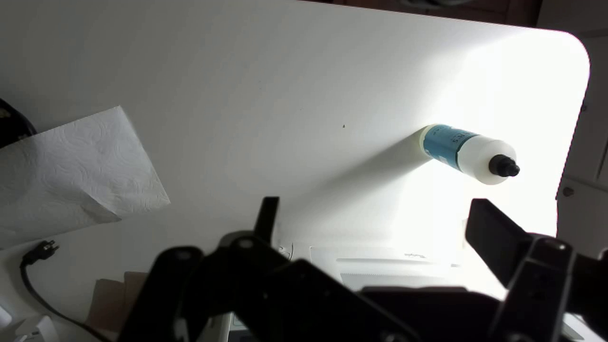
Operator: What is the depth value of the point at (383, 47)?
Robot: The depth of the point at (383, 47) is 0.563 m.
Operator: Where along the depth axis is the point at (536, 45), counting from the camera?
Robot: The point at (536, 45) lies at roughly 0.594 m from the camera.
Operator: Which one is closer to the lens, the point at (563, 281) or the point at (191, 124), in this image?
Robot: Between the point at (563, 281) and the point at (191, 124), the lens is nearest to the point at (563, 281).
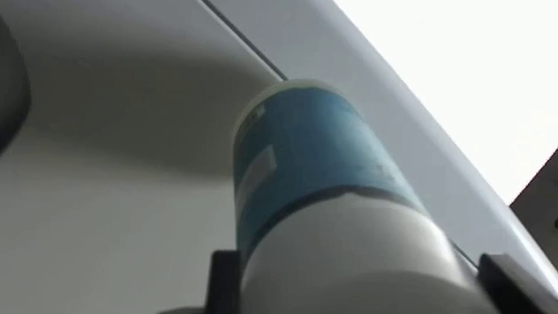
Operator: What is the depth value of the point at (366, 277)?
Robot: The depth of the point at (366, 277) is 0.133 m.
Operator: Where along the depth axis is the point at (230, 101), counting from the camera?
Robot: The point at (230, 101) lies at roughly 0.301 m from the camera.
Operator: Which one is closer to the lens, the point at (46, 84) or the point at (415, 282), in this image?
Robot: Between the point at (46, 84) and the point at (415, 282), the lens is nearest to the point at (415, 282).
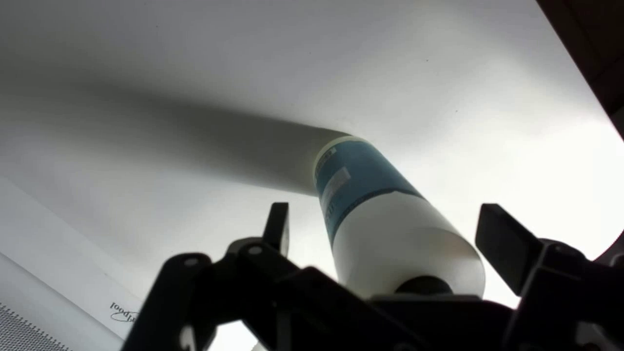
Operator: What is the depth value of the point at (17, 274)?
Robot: The depth of the point at (17, 274) is 0.242 m.
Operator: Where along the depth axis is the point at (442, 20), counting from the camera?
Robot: The point at (442, 20) lies at roughly 0.279 m from the camera.
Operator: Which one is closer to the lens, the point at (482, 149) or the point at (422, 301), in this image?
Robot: Between the point at (482, 149) and the point at (422, 301), the lens is nearest to the point at (422, 301).
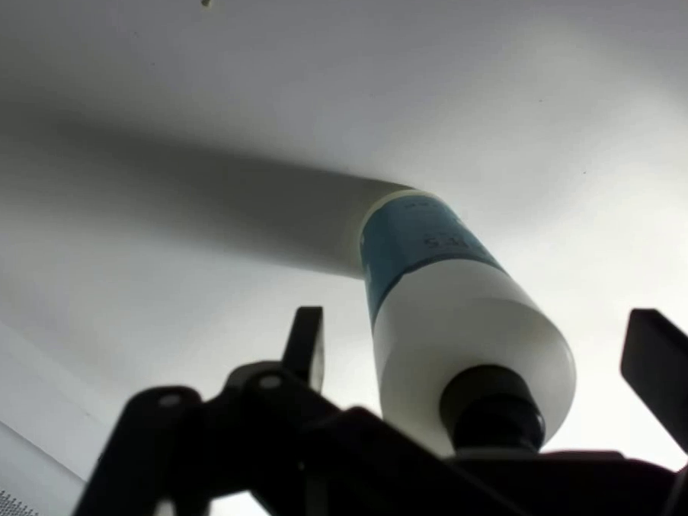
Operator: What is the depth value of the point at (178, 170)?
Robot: The depth of the point at (178, 170) is 0.317 m.
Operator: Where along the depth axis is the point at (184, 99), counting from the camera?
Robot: The point at (184, 99) lies at roughly 0.305 m from the camera.
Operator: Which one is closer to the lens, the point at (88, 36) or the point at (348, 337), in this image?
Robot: Between the point at (88, 36) and the point at (348, 337), the lens is nearest to the point at (88, 36).
